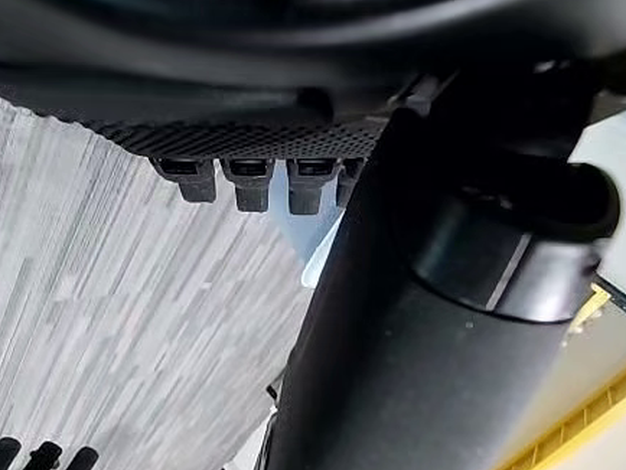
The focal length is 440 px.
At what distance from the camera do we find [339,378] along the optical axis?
6.6 centimetres

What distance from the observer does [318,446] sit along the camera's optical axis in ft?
0.231

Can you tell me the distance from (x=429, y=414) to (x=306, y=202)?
0.399 ft

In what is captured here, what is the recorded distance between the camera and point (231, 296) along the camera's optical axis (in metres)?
1.644

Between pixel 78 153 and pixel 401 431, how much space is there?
83.6 cm

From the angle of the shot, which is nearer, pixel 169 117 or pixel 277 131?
pixel 169 117

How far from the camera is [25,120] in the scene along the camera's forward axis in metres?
0.656

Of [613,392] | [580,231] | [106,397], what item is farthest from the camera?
[613,392]

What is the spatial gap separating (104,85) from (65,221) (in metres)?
0.905

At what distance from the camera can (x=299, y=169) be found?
0.145 meters

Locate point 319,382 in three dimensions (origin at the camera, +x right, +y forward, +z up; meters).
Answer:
(0.001, 0.068, -0.024)

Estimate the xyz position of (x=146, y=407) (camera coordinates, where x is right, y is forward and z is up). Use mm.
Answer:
(-696, 1785, -731)

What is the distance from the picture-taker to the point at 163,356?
1.567 meters

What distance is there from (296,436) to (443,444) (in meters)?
0.024

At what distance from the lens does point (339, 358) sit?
65 millimetres

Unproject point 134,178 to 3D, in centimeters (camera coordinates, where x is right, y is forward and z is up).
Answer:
(-37.1, 89.9, 11.6)

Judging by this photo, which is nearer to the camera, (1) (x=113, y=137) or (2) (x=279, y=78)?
(2) (x=279, y=78)

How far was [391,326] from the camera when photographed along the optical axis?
0.060 m

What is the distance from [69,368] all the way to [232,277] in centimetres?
58.0

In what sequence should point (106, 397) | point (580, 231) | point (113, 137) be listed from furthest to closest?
point (106, 397) > point (113, 137) > point (580, 231)

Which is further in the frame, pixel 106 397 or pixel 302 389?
pixel 106 397

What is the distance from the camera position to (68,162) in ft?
2.485

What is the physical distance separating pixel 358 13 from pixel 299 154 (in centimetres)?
6.5
